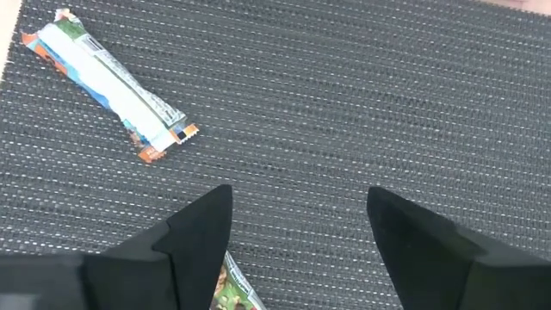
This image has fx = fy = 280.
Which one is closer up, point (83, 55) or point (510, 145)? Point (83, 55).
Which one is closer up, point (536, 101) or point (57, 101)? Point (57, 101).
How far is the silver-blue bar at (116, 82) from where the picture was taken in m? 0.179 metres.
Need depth of point (378, 139) from the camera. (in m) 0.213 metres.
